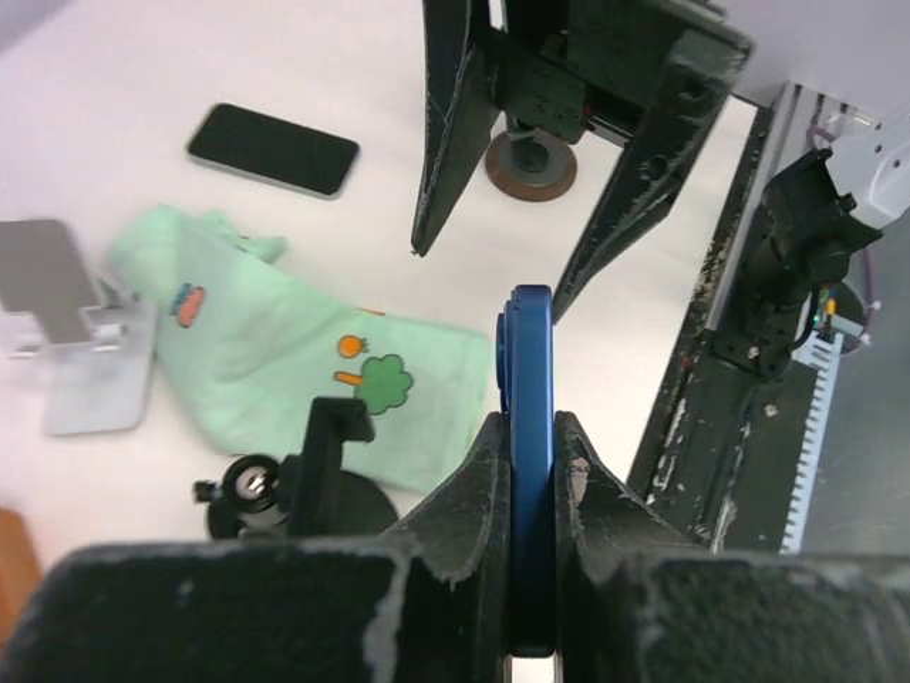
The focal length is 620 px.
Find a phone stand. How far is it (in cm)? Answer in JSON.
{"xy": [87, 370], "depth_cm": 46.0}
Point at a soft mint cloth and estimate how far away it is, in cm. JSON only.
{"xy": [268, 347], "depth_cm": 46.4}
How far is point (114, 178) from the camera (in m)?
0.545
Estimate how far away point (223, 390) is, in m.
0.450
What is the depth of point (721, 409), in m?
0.536
